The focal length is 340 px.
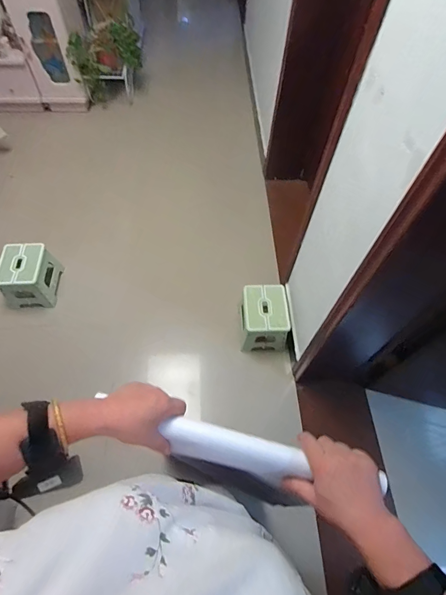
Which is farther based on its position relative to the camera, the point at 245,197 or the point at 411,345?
the point at 245,197

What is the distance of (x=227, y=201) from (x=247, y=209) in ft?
0.462

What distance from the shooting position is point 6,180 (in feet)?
6.842

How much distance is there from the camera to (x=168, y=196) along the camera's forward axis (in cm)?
241.6

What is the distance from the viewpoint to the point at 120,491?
0.305 metres

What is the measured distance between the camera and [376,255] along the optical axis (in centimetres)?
76.4

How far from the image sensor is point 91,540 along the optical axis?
247 millimetres

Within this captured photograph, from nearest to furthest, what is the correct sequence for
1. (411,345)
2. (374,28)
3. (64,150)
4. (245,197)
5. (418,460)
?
(374,28) < (411,345) < (418,460) < (245,197) < (64,150)

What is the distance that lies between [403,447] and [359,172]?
62.67 inches

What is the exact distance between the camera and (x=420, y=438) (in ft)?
5.866

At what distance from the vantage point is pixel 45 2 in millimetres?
1867

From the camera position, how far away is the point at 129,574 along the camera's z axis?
24.2 cm

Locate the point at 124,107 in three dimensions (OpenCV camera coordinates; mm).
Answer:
(-701, -1351, 2435)

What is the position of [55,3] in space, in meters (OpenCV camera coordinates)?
(-0.919, -1.617, 1.884)

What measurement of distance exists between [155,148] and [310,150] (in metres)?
1.200

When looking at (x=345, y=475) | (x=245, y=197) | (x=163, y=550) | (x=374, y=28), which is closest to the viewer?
(x=163, y=550)

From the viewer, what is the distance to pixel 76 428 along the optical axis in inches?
15.46

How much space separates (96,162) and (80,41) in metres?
0.687

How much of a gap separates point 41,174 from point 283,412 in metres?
2.071

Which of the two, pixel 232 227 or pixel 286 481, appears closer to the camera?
pixel 286 481

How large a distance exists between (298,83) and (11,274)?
156.5 cm

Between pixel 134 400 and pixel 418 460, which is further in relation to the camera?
pixel 418 460

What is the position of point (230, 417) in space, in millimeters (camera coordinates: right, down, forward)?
(36, 572, 1631)
